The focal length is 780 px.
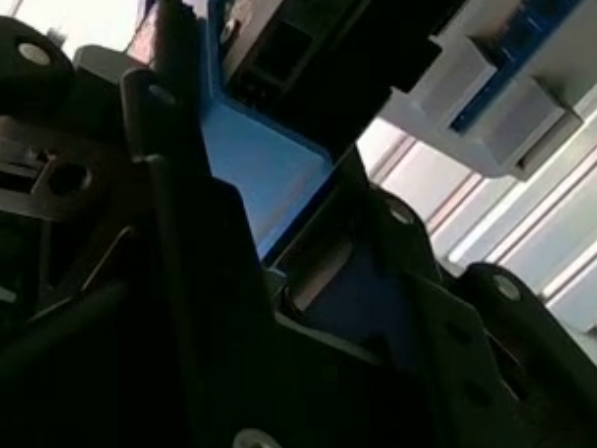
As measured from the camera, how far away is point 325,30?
0.129 meters

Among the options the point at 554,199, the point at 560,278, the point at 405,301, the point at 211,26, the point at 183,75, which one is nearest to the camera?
the point at 405,301

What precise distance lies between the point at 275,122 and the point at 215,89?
0.041ft

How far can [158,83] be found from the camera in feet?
0.394

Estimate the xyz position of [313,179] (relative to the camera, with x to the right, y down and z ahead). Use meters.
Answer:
(0.002, -0.008, 0.138)

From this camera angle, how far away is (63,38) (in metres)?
0.314

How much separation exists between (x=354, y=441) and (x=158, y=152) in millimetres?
43

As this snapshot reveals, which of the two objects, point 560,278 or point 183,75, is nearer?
point 183,75

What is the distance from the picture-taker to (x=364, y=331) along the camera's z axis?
11.3 centimetres

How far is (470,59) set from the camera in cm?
31.6

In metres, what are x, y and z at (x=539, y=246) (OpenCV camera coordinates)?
(0.115, 0.010, 0.404)

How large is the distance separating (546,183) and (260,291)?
1.034 ft

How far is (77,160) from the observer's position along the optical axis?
10.7cm

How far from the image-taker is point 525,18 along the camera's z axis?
0.311 meters

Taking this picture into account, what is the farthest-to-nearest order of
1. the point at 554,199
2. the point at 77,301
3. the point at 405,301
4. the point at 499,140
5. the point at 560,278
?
the point at 560,278 → the point at 554,199 → the point at 499,140 → the point at 405,301 → the point at 77,301

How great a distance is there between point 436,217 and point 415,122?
0.202 ft

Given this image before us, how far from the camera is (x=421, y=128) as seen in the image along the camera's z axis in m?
0.346

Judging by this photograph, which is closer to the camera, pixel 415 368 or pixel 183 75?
pixel 415 368

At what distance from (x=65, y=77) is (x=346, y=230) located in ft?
0.176

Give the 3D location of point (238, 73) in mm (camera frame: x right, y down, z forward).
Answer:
(-10, -26, 132)

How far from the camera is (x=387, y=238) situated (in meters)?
0.125

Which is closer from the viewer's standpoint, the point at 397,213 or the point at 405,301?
the point at 405,301
